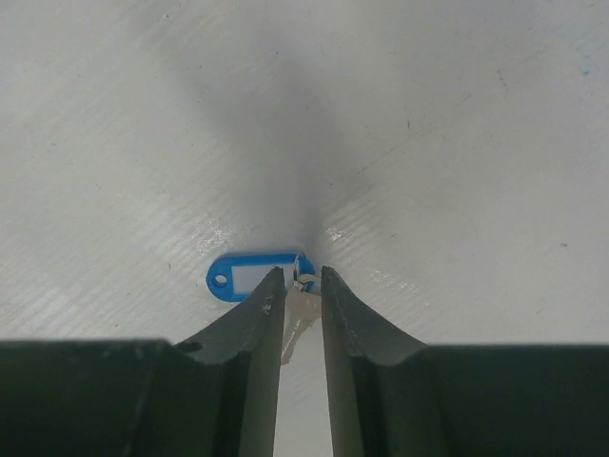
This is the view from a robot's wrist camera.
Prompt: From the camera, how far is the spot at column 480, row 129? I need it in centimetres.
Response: 16.0cm

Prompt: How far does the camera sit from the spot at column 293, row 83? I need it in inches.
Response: 5.9in

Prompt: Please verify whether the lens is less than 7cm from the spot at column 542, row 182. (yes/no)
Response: no

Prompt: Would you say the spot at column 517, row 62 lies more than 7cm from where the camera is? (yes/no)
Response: yes

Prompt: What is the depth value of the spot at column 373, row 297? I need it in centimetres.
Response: 17.7cm

